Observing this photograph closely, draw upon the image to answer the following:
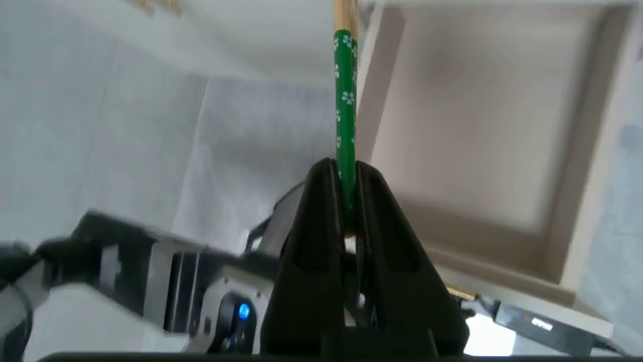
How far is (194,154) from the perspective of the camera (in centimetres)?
128.7

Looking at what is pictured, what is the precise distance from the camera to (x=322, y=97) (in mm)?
1001

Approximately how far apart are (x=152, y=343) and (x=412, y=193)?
4.178 feet

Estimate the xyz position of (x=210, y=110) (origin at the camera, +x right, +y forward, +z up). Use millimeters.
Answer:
(-409, 1217, 261)

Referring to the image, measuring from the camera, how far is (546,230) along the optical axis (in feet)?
1.657

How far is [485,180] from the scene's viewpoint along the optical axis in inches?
21.34

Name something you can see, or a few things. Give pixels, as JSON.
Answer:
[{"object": "spoon", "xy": [345, 91]}, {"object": "drawer", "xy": [482, 131]}]

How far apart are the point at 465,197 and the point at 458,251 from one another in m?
0.093

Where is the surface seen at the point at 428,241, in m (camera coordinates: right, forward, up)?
(0.193, 0.582, -0.110)

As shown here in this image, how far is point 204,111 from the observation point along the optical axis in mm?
1232

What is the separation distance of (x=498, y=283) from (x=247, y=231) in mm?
972

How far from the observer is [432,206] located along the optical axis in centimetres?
58.1

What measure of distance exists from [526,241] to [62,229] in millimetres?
1214

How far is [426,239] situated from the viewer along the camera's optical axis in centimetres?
58.4

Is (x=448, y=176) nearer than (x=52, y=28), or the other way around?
(x=448, y=176)

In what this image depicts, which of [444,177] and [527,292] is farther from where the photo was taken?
[444,177]

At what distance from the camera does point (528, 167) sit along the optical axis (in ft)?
1.686

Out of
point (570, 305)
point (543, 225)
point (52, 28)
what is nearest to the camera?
point (570, 305)
